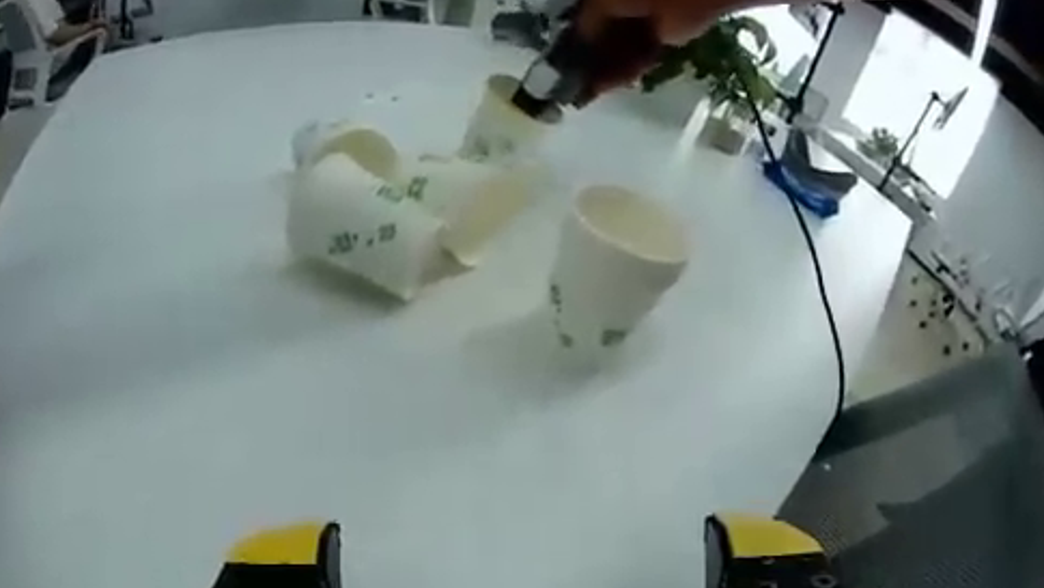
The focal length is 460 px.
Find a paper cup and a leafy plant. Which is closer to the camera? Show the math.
Paper cup: pixel (356, 222), depth ≈ 24.6 cm
Leafy plant: pixel (728, 57), depth ≈ 68.8 cm
Compare the depths: 24.6 < 68.8
Closer to the camera: paper cup
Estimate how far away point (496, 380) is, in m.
0.26
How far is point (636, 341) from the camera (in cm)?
31.7
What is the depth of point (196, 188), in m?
0.31
